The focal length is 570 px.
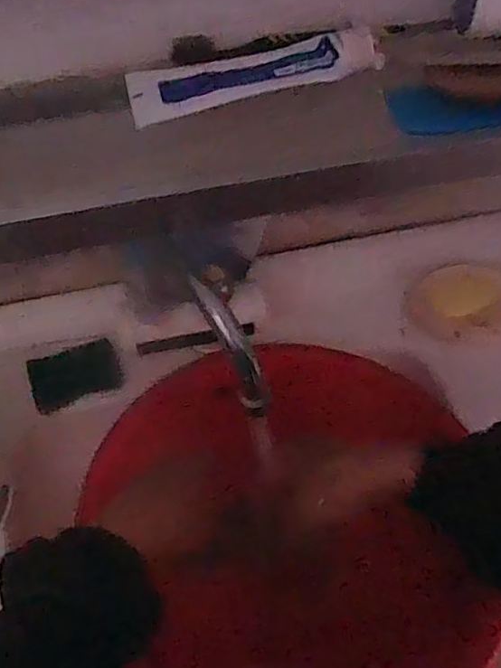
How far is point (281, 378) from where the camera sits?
607 mm

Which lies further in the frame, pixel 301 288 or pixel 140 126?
pixel 301 288

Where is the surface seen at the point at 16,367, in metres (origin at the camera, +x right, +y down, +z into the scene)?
(-0.246, 0.036, 0.584)

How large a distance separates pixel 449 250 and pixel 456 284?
0.038 metres

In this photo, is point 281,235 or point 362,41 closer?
point 362,41

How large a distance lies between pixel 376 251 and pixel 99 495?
0.390 meters

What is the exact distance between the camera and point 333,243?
64.5 cm

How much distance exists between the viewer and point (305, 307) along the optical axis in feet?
2.120

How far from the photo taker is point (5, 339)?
577 mm

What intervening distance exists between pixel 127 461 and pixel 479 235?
17.71 inches

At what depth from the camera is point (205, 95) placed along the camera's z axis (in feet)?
1.165

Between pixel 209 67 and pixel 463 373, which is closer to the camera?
pixel 209 67

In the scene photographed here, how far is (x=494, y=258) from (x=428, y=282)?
0.075 m

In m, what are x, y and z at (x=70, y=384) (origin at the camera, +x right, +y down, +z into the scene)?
(-0.191, 0.054, 0.594)

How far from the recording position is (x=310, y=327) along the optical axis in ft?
2.121

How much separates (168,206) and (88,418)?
0.774ft

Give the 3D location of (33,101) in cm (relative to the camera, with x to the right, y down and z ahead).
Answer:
(-17.8, -19.2, 44.1)

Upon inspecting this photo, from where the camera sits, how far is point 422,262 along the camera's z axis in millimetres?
652

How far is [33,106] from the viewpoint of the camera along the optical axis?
0.442 metres

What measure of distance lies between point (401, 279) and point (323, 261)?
0.294 ft

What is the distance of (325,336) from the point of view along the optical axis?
2.126ft
